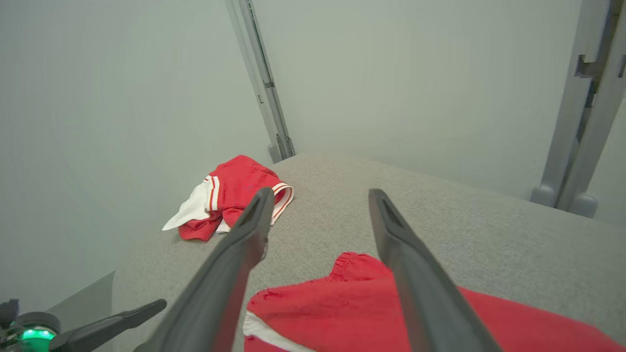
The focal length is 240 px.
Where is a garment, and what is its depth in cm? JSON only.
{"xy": [209, 211], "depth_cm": 40.0}
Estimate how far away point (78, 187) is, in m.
0.686
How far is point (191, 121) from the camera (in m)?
0.860
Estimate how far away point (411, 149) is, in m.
0.718
